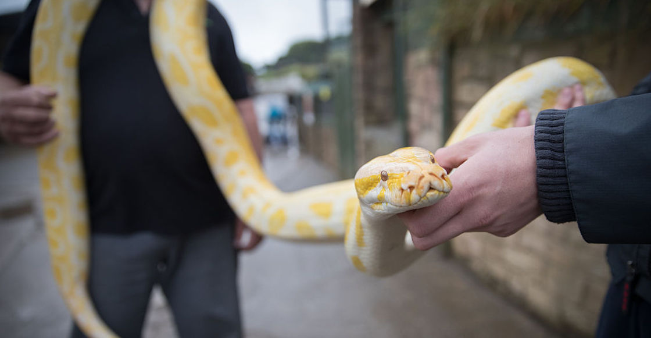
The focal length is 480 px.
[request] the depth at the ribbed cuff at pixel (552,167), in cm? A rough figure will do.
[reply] About 38 centimeters.
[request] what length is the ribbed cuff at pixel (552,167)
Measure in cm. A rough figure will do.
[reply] Around 9 centimeters, longest side.
